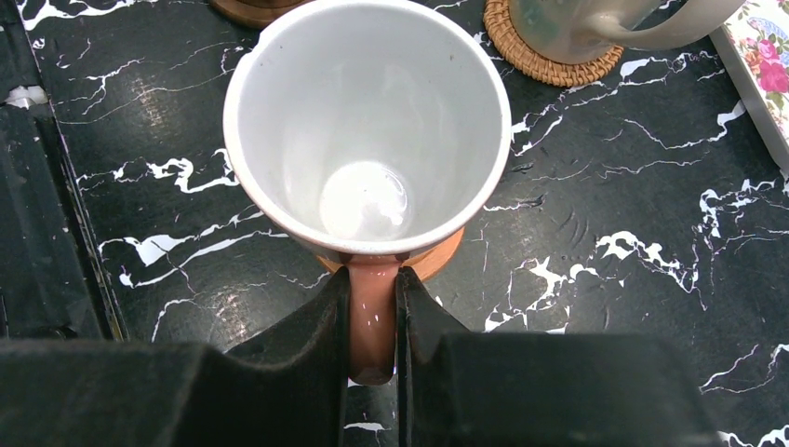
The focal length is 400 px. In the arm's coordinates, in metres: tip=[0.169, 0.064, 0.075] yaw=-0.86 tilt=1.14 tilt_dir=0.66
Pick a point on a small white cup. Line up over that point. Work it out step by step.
Small white cup: at (368, 121)
Going straight down, the gripper lands at: (374, 275)
Gap right in the picture ~ -0.003 m
Gap up in the picture ~ 0.058 m
Picture right, in the arm's axes = (cos(yaw), sin(yaw)) = (cos(-0.86), sin(-0.86)) = (0.652, -0.758)
Picture up, in the arm's axes = (-sin(yaw), cos(yaw)) = (0.758, 0.652)
Move = gap right * picture right + gap up * picture up = -0.003 * (0.652, -0.758) + 0.058 * (0.758, 0.652) = (0.042, 0.040) m
New position = tip + move = (0.169, 0.064) + (0.042, 0.040) = (0.211, 0.104) m
Distance to move = sqrt(0.042**2 + 0.040**2) = 0.058 m
Lined up already (within 0.02 m)? 0.058 >= 0.02, so no
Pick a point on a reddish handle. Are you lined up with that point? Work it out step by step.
Reddish handle: at (373, 269)
Going straight down, the gripper lands at: (374, 275)
Gap right in the picture ~ -0.002 m
Gap up in the picture ~ -0.002 m
Picture right, in the arm's axes = (cos(yaw), sin(yaw)) = (cos(-0.86), sin(-0.86)) = (0.652, -0.758)
Picture up, in the arm's axes = (-sin(yaw), cos(yaw)) = (0.758, 0.652)
Move = gap right * picture right + gap up * picture up = -0.002 * (0.652, -0.758) + (-0.002) * (0.758, 0.652) = (-0.003, 0.000) m
New position = tip + move = (0.169, 0.064) + (-0.003, 0.000) = (0.166, 0.064) m
Distance to move = sqrt((-0.003)**2 + 0.000**2) = 0.003 m
Lined up (within 0.02 m)? 0.003 < 0.02, so yes
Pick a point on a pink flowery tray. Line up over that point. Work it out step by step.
Pink flowery tray: at (752, 37)
Going straight down, the gripper lands at: (374, 275)
Gap right in the picture ~ 0.272 m
Gap up in the picture ~ 0.181 m
Picture right, in the arm's axes = (cos(yaw), sin(yaw)) = (cos(-0.86), sin(-0.86)) = (0.652, -0.758)
Picture up, in the arm's axes = (-sin(yaw), cos(yaw)) = (0.758, 0.652)
Move = gap right * picture right + gap up * picture up = 0.272 * (0.652, -0.758) + 0.181 * (0.758, 0.652) = (0.315, -0.088) m
New position = tip + move = (0.169, 0.064) + (0.315, -0.088) = (0.484, -0.024) m
Distance to move = sqrt(0.315**2 + (-0.088)**2) = 0.327 m
Lined up already (within 0.02 m)? 0.327 >= 0.02, so no
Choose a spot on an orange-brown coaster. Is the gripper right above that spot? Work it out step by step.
Orange-brown coaster: at (563, 74)
Going straight down, the gripper lands at: (374, 275)
Gap right in the picture ~ 0.122 m
Gap up in the picture ~ 0.136 m
Picture right, in the arm's axes = (cos(yaw), sin(yaw)) = (cos(-0.86), sin(-0.86)) = (0.652, -0.758)
Picture up, in the arm's axes = (-sin(yaw), cos(yaw)) = (0.758, 0.652)
Move = gap right * picture right + gap up * picture up = 0.122 * (0.652, -0.758) + 0.136 * (0.758, 0.652) = (0.183, -0.004) m
New position = tip + move = (0.169, 0.064) + (0.183, -0.004) = (0.352, 0.060) m
Distance to move = sqrt(0.183**2 + (-0.004)**2) = 0.183 m
Lined up (within 0.02 m)? 0.183 >= 0.02, so no
